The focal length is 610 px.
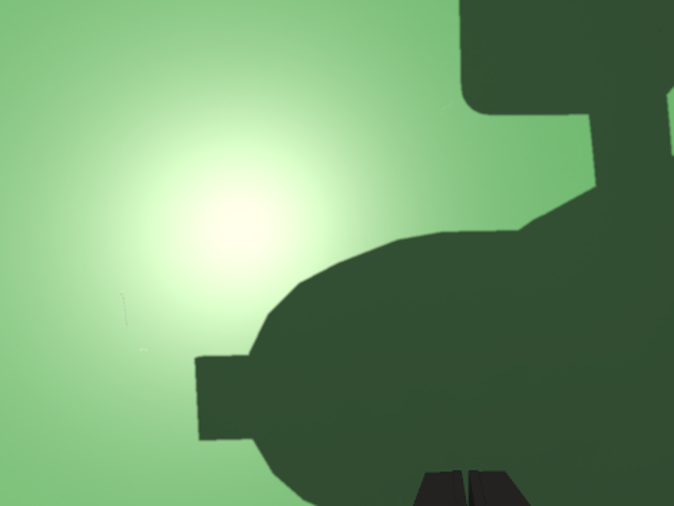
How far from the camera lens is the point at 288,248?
0.400 ft

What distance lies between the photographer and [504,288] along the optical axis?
0.393 feet

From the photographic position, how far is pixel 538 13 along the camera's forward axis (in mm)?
109

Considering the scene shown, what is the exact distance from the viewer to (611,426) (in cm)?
12.3

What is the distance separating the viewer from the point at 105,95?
11.9 centimetres

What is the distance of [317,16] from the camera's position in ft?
0.371

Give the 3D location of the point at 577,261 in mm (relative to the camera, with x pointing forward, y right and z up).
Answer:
(117, 48, -2)

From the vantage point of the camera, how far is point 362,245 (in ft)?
0.396

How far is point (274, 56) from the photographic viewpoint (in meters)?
0.115

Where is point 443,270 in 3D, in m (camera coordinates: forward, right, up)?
(0.120, 0.021, -0.003)

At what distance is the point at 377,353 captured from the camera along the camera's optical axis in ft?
0.408

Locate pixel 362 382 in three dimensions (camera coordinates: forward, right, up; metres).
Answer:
(0.126, 0.005, -0.026)
